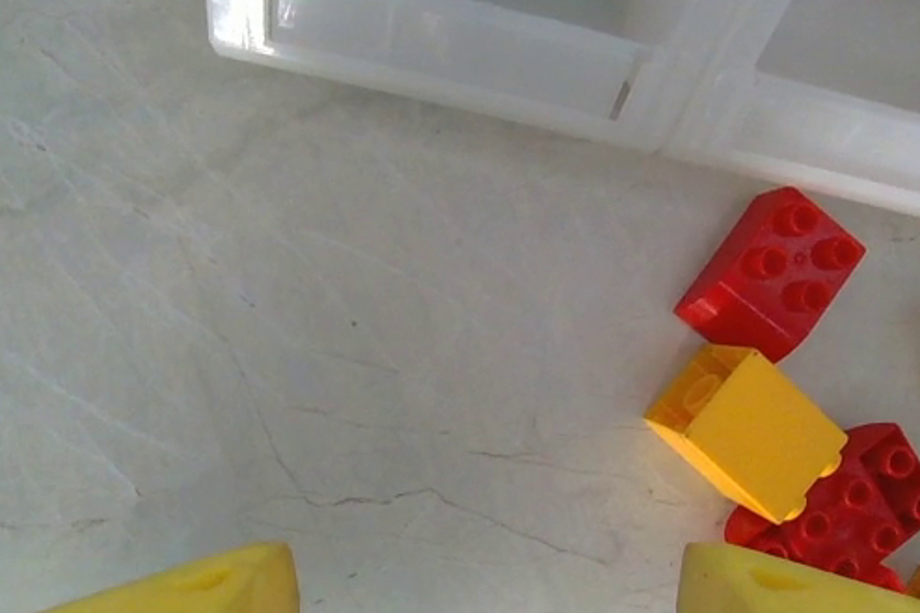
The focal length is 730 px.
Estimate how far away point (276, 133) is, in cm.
21.3
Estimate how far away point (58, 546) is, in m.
0.204
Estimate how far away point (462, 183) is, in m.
0.220
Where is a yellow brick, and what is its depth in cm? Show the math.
Location: (760, 442)
Edge pixels: (686, 371), (808, 486)
Apparent size = √((808 - 686)² + (486 - 371)²) = 168 px
Real size ≈ 4.6 cm
Depth = focal length × real size / apparent size = 730 × 4.6 / 168 = 20.0 cm
